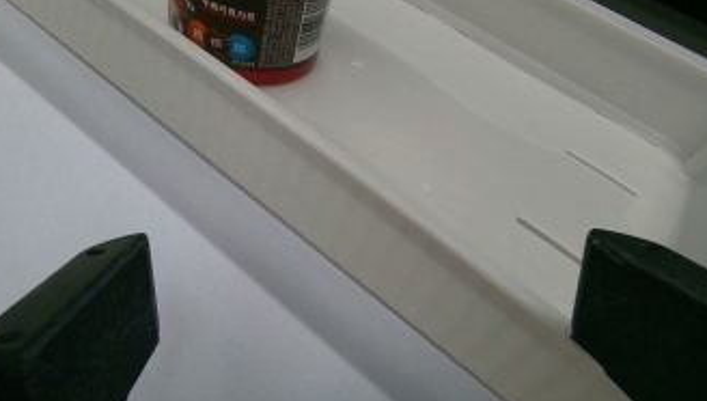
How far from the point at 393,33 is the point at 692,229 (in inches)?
6.58

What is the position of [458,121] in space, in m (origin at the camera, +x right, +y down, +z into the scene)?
(0.047, -0.036, 0.219)

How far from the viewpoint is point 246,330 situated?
125 millimetres

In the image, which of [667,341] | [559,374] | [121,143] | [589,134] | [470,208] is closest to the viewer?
[667,341]

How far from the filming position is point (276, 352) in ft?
0.41

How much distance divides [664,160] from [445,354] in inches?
7.20

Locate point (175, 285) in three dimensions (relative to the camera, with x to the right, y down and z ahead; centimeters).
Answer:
(-5.0, 2.4, 12.8)

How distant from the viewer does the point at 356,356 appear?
130 millimetres

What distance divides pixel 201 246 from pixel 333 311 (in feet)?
0.14

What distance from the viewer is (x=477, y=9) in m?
0.28

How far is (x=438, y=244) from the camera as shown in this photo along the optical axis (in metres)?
0.12

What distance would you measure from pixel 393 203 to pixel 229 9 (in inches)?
3.97

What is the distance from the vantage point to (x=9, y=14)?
0.602 ft

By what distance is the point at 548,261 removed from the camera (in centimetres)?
17.5

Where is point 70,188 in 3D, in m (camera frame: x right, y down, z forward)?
(-0.087, -0.004, 0.138)

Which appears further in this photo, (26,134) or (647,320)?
(26,134)

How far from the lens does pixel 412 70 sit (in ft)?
0.78

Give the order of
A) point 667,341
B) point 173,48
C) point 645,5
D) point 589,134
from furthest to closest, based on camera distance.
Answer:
point 645,5 > point 589,134 > point 173,48 > point 667,341

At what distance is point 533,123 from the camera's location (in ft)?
0.78

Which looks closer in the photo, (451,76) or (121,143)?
(121,143)

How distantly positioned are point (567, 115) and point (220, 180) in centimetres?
18.6

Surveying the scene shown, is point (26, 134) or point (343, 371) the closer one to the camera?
point (343, 371)

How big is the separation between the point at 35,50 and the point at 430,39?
19.1cm
